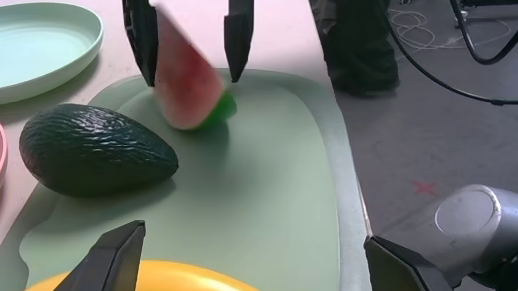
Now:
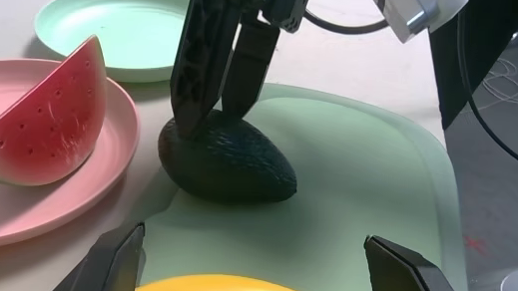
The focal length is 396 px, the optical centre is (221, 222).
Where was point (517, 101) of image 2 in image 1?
[435, 48]
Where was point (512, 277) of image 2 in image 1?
[443, 208]
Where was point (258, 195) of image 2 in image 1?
[136, 181]
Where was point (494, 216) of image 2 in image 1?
[440, 160]
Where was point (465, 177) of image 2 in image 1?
[405, 130]
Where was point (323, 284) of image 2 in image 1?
[219, 253]
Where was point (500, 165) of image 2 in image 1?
[434, 111]
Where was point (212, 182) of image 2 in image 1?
[82, 179]
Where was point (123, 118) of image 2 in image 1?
out of view
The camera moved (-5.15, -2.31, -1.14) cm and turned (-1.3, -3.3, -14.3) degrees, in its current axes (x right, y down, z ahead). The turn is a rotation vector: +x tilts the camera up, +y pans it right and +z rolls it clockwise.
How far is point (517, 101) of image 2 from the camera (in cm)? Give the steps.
Match in image 1: (435, 48)
Lens distortion: small
Without the rotation = (435, 48) rotated by (1.3, 3.3, 14.3) degrees = (507, 95)
Disparity in x = 507 - 517 = -10 px
Pixels from centre = 507 - 221 = 286 px
Depth = (focal length * move right - pixels from centre * move ahead) / disparity = (396 * (-5.15) - 286 * (-1.14)) / (-10) = (-2039.4 - (-326.04)) / (-10) = -1713.36 / (-10) = 171.3 cm
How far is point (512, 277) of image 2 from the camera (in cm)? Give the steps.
Match in image 1: (443, 208)
Lens distortion: small
Without the rotation = (443, 208) rotated by (1.3, 3.3, 14.3) degrees = (471, 259)
Disparity in x = 471 - 512 = -41 px
Pixels from centre = 471 - 221 = 250 px
Depth = (focal length * move right - pixels from centre * move ahead) / disparity = (396 * (-5.15) - 250 * (-1.14)) / (-41) = (-2039.4 - (-285)) / (-41) = -1754.4 / (-41) = 42.8 cm
